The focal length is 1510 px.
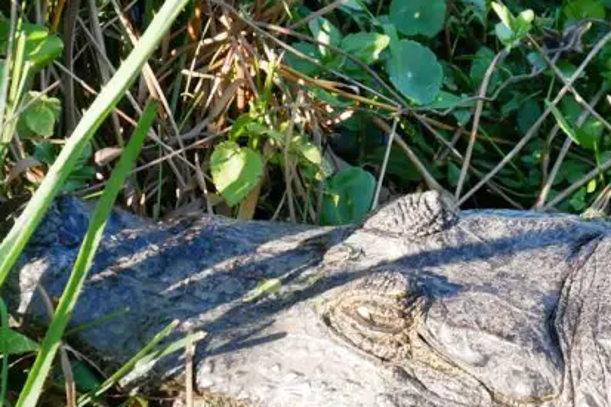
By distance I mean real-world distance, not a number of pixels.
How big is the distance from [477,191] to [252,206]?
2.20ft

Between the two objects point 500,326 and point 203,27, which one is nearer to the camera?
point 500,326

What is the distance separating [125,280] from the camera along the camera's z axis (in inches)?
116

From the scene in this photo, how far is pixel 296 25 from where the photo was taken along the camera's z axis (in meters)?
3.42

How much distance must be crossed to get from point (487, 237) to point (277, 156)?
1.91 ft

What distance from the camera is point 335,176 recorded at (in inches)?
138

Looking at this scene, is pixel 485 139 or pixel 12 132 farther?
pixel 485 139

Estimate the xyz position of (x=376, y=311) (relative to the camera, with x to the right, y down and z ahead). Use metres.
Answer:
(0.13, 0.20, 2.76)

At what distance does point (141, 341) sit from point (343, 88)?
90 cm

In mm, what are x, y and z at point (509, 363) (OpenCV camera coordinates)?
(374, 293, 2741)

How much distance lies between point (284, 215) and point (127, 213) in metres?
0.45

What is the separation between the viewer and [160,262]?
118 inches

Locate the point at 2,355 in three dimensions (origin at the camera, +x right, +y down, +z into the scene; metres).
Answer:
(-0.54, 0.27, 2.78)

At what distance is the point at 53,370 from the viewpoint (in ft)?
9.46

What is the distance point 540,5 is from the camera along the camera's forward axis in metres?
4.08

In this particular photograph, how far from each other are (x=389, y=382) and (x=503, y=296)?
0.30 metres

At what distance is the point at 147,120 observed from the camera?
237 centimetres

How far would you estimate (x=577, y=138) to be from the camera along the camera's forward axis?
365cm

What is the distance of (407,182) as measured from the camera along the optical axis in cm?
370

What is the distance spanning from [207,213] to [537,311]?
0.75 meters

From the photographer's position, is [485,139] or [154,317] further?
[485,139]
